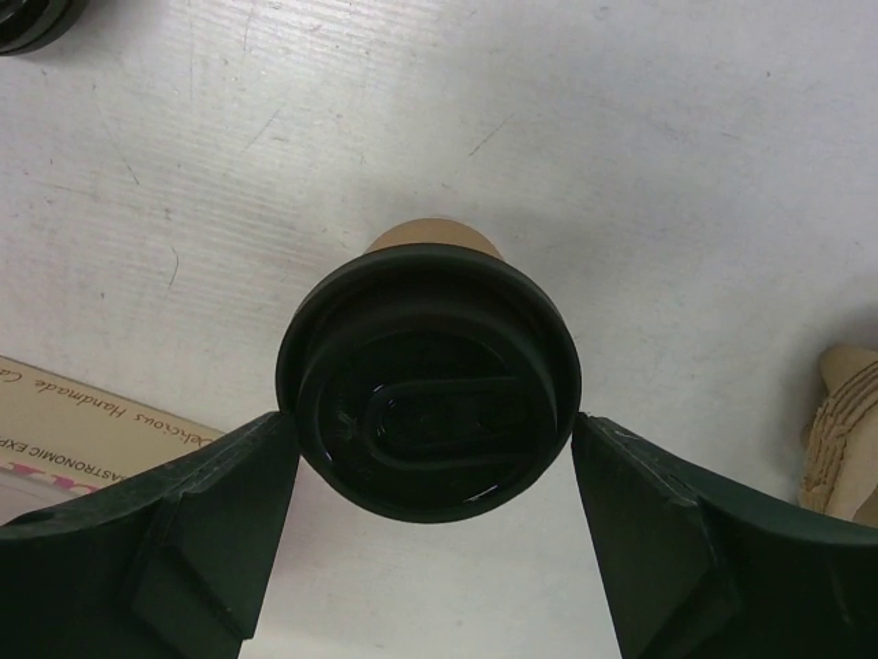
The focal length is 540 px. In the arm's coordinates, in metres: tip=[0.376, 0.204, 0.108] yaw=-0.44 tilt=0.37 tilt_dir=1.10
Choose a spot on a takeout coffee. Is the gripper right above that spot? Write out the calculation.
Takeout coffee: pixel (428, 398)
Spot straight below the gripper: (425, 395)
Offset right in the image ≈ 0.001 m
Offset up in the image ≈ 0.003 m
Image right, in the arm's axes = (cos(yaw), sin(yaw)) = (cos(-0.44), sin(-0.44)) = (0.905, -0.426)
Image up, in the arm's axes = (-sin(yaw), cos(yaw)) = (0.426, 0.905)
Move = offset right × image right + offset up × image up = 0.001 × (0.905, -0.426) + 0.003 × (0.426, 0.905) = (0.002, 0.002) m
Target = tip + move = (0.376, 0.204) + (0.002, 0.002) = (0.378, 0.206) m
Length of the move = √(0.002² + 0.002²) = 0.003 m
Lined up (within 0.02 m)? 0.003 < 0.02, so yes
